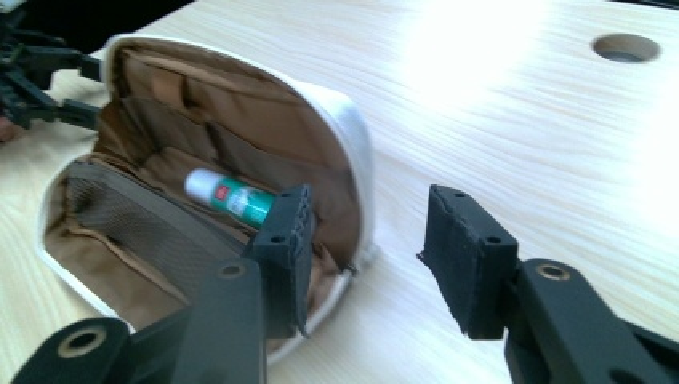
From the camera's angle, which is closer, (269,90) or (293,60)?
(269,90)

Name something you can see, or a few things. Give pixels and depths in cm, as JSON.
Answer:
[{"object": "tube", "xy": [231, 196], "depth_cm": 23.5}]

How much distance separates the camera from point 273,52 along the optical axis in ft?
1.325

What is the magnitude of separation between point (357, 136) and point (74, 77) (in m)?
0.460

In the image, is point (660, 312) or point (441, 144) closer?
point (660, 312)

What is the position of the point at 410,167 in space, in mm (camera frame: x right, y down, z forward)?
(54, -18, 261)

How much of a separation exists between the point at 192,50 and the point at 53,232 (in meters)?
0.165

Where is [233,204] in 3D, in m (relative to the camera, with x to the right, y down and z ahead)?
(-0.071, 0.008, 0.232)

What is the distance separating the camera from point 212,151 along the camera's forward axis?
243 millimetres

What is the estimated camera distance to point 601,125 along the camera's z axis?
0.847 feet

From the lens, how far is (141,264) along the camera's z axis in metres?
0.212

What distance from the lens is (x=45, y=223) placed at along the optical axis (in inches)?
9.33

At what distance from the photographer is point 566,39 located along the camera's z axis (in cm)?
33.5

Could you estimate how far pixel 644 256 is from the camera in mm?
193

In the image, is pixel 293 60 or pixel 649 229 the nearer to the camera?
pixel 649 229

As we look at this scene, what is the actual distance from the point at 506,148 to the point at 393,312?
0.152 meters

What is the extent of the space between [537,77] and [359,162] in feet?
0.778

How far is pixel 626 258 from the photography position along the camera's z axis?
0.194 meters
